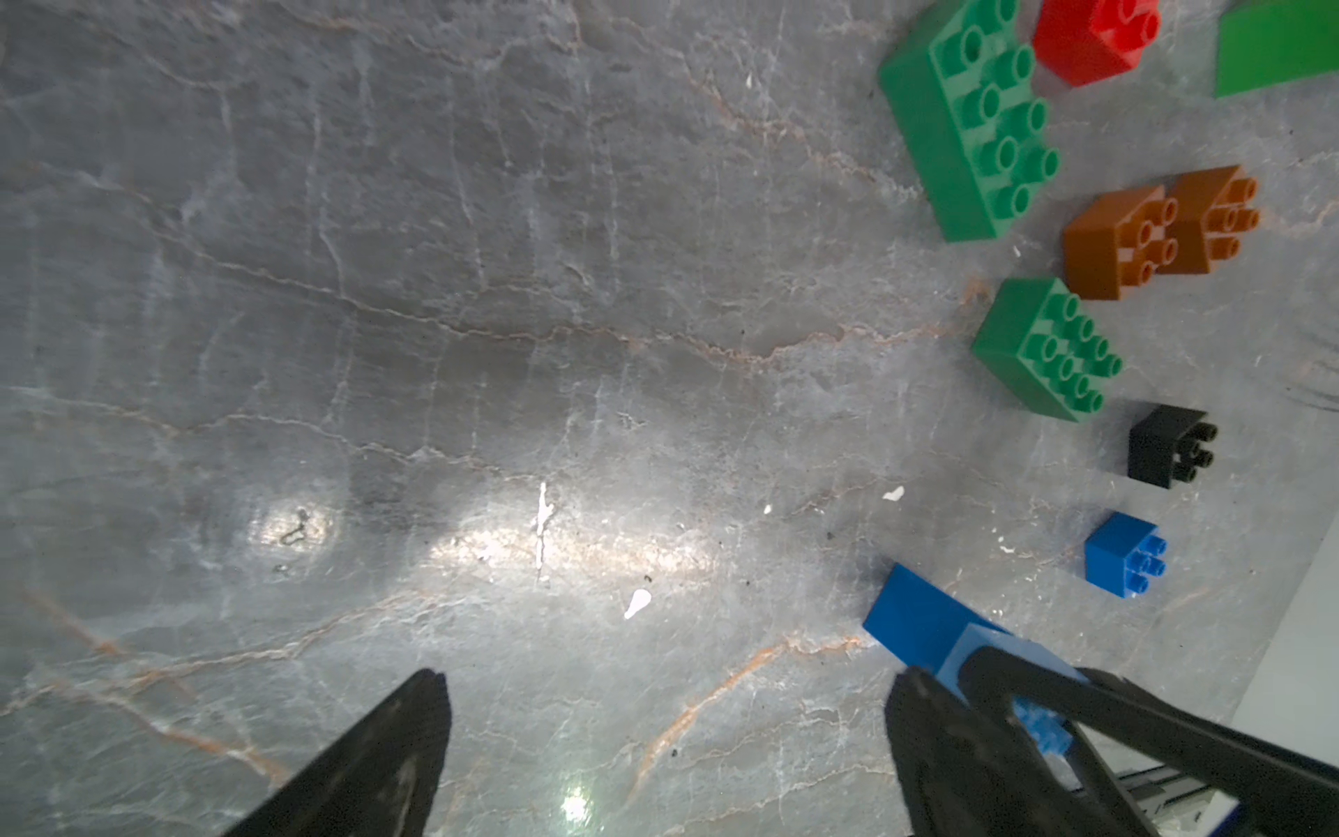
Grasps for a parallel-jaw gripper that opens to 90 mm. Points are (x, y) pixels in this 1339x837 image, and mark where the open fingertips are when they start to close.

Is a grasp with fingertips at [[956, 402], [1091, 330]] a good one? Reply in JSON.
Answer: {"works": false, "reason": "slips"}

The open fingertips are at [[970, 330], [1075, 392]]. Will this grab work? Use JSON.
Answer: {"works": true}

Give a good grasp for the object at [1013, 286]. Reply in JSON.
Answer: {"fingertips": [[974, 415], [1057, 243]]}

